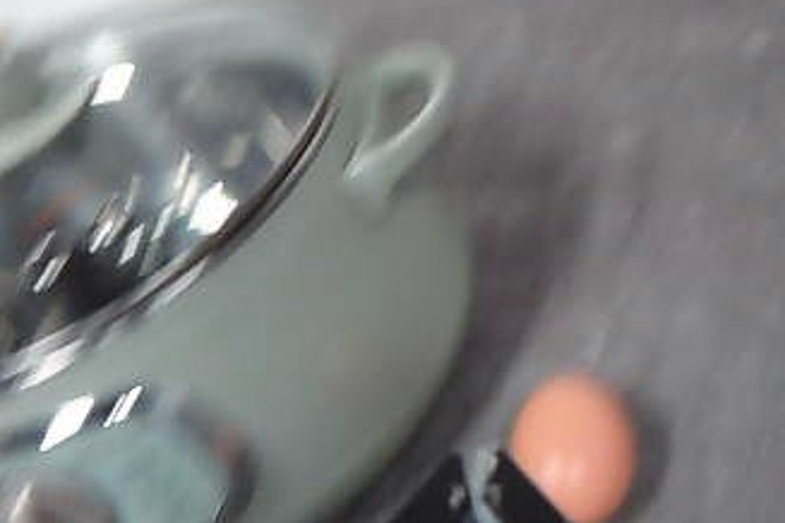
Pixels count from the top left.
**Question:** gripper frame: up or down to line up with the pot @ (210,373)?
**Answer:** down

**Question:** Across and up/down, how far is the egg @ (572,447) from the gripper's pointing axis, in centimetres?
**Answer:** 3.2 to the right, 11.1 down

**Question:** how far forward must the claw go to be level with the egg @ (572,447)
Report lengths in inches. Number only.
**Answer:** 7.8

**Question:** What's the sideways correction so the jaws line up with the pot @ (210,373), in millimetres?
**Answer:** 84 to the left

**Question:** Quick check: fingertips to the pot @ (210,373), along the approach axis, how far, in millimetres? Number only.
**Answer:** 194

